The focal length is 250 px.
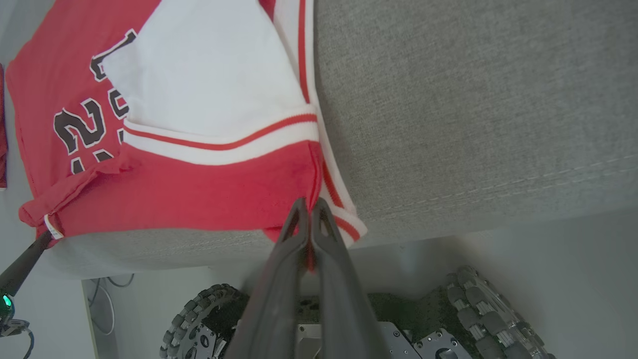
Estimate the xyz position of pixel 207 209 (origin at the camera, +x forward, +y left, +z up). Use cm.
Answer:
(16.7, 7.6, -2.2)

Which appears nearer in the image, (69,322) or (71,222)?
(71,222)

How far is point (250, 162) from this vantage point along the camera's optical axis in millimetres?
135

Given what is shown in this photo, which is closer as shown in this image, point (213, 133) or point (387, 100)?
point (387, 100)

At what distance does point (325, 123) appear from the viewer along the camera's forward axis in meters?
0.131

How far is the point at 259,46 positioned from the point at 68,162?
233 millimetres

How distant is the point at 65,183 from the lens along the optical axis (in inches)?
8.89

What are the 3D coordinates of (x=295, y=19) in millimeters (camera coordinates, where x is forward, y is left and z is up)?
(124, 12, 82)

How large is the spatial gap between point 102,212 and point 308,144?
230 mm

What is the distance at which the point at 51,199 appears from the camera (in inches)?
9.45

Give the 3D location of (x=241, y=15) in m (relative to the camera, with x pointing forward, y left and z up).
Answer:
(0.133, 0.042, 0.090)

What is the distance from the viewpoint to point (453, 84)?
0.105 m

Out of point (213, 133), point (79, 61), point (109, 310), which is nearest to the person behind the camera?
point (213, 133)

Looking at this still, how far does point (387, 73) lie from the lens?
0.112m

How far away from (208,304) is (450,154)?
504 mm

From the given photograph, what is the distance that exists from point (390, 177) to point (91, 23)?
259 millimetres

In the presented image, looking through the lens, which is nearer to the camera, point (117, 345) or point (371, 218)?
point (371, 218)

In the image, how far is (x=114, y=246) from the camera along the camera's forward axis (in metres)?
0.270

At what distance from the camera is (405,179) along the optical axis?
0.427 feet

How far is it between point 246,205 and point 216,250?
9.8 cm

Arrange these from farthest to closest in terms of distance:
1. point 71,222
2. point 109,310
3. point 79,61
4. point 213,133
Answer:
point 109,310, point 71,222, point 79,61, point 213,133

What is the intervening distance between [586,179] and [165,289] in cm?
95.8

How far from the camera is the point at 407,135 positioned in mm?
121
